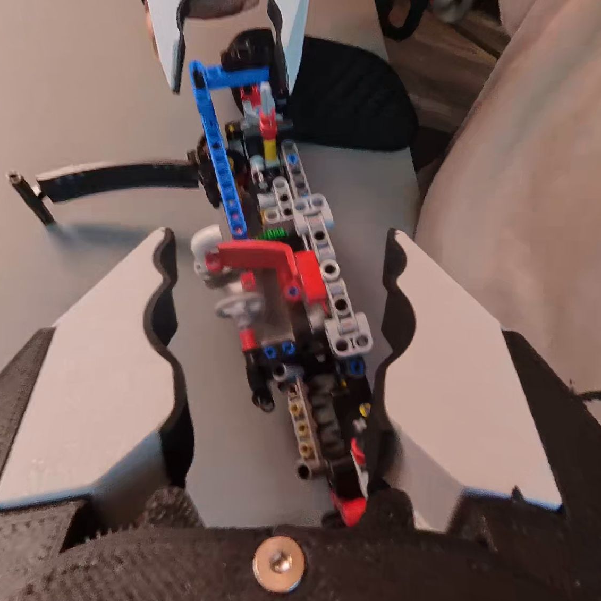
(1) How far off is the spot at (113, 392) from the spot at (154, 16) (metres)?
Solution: 0.216
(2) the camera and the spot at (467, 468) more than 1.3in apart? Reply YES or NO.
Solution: YES
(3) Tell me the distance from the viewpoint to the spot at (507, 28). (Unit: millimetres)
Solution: 347
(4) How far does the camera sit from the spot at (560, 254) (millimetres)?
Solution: 238
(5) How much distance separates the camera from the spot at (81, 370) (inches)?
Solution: 3.1
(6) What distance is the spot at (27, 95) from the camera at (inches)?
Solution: 10.6
